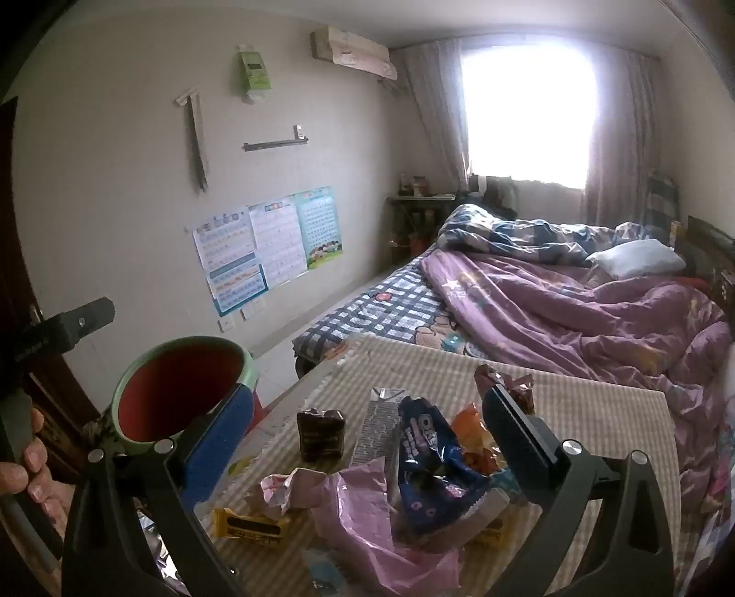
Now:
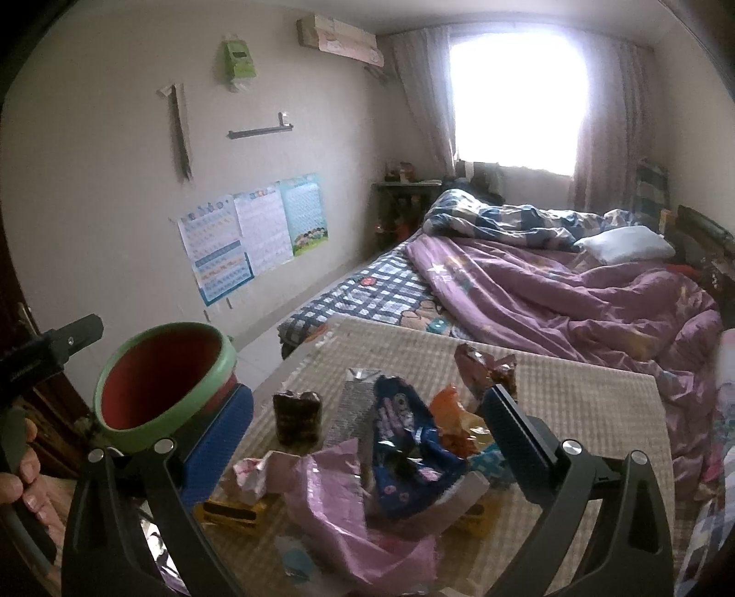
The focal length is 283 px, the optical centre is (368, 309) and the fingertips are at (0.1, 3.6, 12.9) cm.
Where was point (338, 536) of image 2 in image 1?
[368, 549]
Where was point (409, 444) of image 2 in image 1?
[435, 463]
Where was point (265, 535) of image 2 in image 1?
[289, 548]
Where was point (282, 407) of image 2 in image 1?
[306, 424]
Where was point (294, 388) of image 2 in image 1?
[316, 405]
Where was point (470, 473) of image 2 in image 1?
[492, 489]
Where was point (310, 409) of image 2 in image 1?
[334, 427]
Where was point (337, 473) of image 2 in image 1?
[365, 490]
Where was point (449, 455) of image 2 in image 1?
[473, 473]
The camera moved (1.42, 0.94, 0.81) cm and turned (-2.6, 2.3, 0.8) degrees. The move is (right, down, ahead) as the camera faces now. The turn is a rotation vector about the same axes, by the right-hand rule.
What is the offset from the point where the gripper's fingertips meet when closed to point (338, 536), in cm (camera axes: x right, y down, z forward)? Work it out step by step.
Match in image 1: (368, 549)
Lens distortion: too large to triangulate
Depth by eye: about 12.5 cm
Right of the camera: about -1.7 cm
Down from the camera: about 13.2 cm
Offset = (right, down, depth) - fingertips = (-1.7, 13.2, 12.5) - (0.1, 3.6, 12.9) = (-1.8, 9.6, -0.4) cm
Would the fingertips close on that exact spot? no
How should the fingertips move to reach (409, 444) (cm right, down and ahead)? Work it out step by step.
Match in image 1: (435, 463)
Lens distortion: too large to triangulate
Depth by eye: about 18.7 cm
Right of the camera: about 3.0 cm
Down from the camera: about 9.8 cm
Offset = (right, down, depth) - fingertips = (3.0, 9.8, 18.7) - (0.1, 3.6, 12.9) = (2.9, 6.2, 5.8) cm
Would the fingertips close on that exact spot? no
